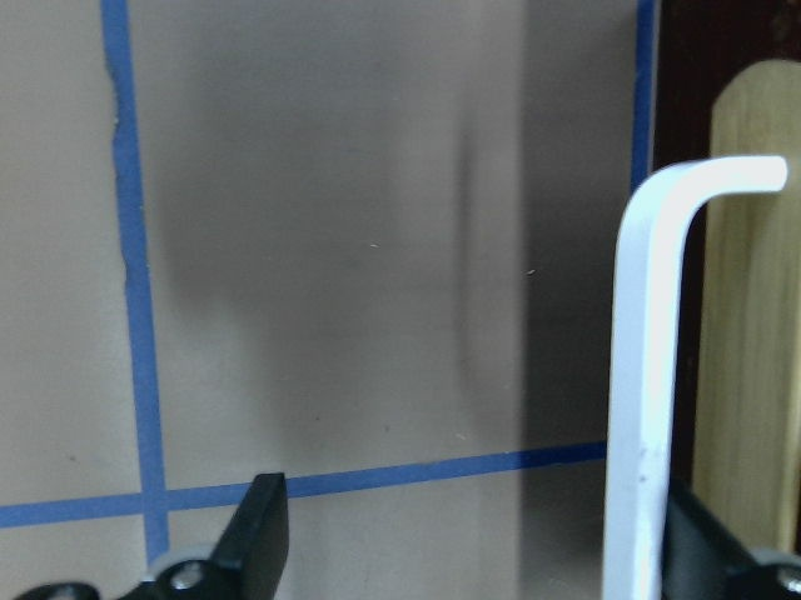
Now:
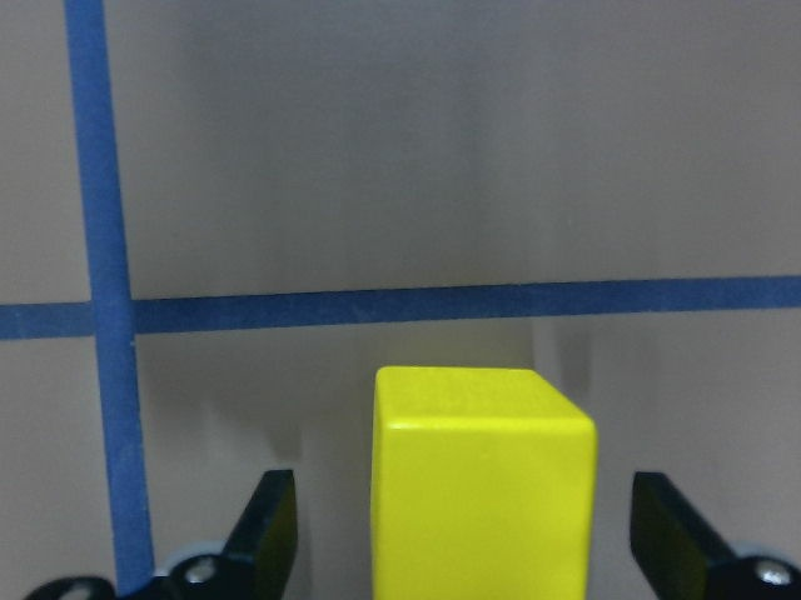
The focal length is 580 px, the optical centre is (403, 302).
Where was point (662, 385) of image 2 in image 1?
out of view
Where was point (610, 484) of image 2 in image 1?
out of view
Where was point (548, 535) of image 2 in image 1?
out of view
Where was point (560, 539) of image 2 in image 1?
out of view
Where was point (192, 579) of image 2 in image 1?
on the gripper
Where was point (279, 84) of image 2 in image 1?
out of view
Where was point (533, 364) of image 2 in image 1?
out of view
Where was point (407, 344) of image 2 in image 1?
out of view
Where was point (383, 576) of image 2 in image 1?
out of view
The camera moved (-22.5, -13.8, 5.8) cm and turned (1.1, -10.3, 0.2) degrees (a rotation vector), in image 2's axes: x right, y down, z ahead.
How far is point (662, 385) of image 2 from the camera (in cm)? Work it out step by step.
In image 1: out of view, so can't triangulate
Depth by eye ≈ 18.1 cm
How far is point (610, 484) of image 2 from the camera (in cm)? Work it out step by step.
In image 1: out of view, so can't triangulate
Depth by eye ≈ 18.3 cm
